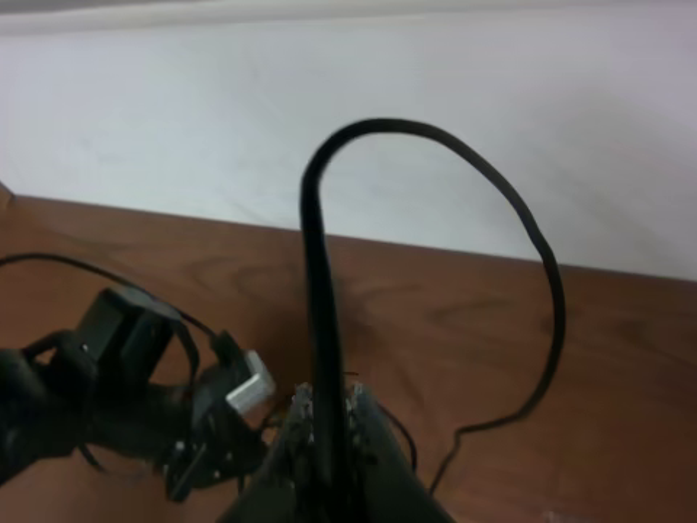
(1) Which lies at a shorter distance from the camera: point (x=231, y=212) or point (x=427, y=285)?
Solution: Point (x=427, y=285)
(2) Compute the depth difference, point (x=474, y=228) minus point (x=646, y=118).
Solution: Around 19.7cm
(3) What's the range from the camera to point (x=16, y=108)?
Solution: Around 70.0cm
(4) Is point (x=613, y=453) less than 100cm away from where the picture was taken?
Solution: Yes
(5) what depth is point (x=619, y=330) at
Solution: Around 57.7cm
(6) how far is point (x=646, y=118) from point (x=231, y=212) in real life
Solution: Around 57.9cm
